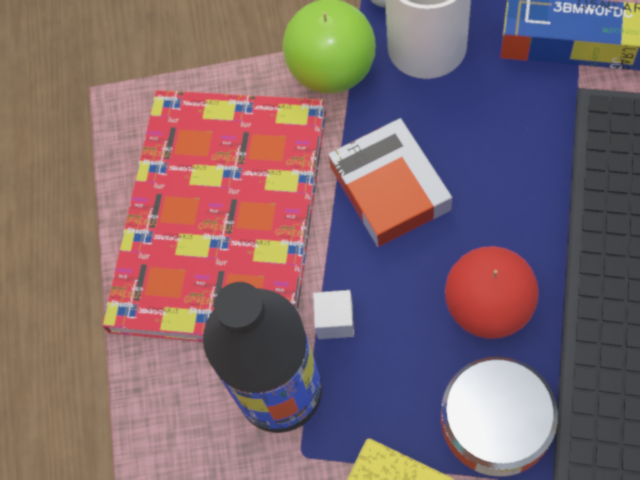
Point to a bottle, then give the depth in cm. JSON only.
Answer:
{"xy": [263, 357], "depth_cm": 61.3}

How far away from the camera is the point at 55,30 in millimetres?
2112

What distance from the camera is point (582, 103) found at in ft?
2.729

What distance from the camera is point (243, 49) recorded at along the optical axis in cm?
204.6

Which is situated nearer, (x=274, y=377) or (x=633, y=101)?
(x=274, y=377)

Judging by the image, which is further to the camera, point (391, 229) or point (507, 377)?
point (391, 229)

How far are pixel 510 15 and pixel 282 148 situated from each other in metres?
0.234

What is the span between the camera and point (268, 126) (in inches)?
33.31

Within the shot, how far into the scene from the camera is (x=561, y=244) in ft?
2.608

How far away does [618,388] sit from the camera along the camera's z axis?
72.5 cm

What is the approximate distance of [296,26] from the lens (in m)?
0.826

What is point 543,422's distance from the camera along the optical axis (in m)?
0.701

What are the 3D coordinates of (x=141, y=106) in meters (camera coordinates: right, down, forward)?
(-0.166, -0.124, 0.890)

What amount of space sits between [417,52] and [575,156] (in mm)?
163

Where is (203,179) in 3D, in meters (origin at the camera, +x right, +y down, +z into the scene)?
(-0.101, -0.052, 0.830)

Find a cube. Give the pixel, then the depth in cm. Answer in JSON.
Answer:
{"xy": [333, 314], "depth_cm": 75.6}

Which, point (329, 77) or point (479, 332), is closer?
point (479, 332)

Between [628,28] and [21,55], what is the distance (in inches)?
62.06

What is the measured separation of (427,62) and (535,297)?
0.245 meters
